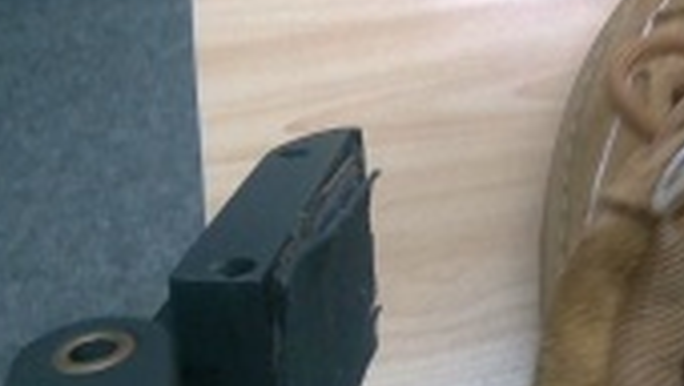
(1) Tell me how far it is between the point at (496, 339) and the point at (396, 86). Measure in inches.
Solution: 3.7 in.
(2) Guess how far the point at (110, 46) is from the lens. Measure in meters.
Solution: 1.173 m.
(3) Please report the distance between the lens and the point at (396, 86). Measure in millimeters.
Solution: 291 mm.
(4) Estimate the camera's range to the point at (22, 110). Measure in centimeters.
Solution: 113.7 cm.
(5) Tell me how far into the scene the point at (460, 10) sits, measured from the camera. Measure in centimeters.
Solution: 30.5 cm.
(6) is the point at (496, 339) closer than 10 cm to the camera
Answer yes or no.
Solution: No.
